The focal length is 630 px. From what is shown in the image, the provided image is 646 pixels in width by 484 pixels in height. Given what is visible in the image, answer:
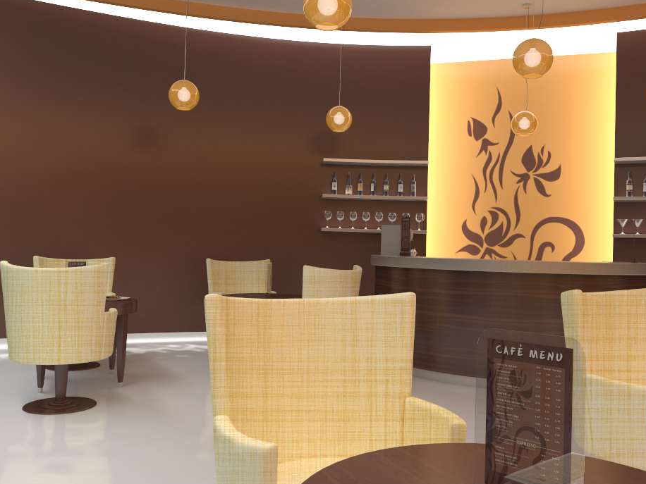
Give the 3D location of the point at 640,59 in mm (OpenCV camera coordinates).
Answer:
(3690, -2121, 7158)

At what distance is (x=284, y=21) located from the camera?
24.8ft

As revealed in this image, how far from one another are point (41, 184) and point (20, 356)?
3309mm

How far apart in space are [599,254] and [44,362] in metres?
6.65

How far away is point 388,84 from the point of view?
802 cm

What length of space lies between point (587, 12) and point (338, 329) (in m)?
6.55

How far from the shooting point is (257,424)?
1974 mm

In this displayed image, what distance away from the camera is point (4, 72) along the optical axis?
6.78 metres

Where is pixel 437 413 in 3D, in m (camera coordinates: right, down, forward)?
(0.35, 0.52, 1.90)

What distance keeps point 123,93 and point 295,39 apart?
7.56 feet

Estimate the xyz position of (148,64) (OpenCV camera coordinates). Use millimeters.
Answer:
(-2068, -2108, 7444)

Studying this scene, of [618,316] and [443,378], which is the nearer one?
[618,316]

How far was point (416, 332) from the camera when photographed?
5706 mm

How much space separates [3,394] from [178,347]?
96.5 inches

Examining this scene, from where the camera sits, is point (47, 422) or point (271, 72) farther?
point (271, 72)

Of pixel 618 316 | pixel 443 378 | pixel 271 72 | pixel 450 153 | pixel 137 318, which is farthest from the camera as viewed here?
pixel 450 153

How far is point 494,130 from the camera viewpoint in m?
8.45

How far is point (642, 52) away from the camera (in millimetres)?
7151

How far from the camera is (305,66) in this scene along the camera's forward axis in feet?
26.2

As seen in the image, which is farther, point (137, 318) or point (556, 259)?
point (556, 259)

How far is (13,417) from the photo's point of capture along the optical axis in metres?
4.14

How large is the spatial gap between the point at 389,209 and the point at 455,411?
3.83 metres

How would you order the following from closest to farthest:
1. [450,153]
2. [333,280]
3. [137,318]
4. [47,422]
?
[47,422] → [333,280] → [137,318] → [450,153]
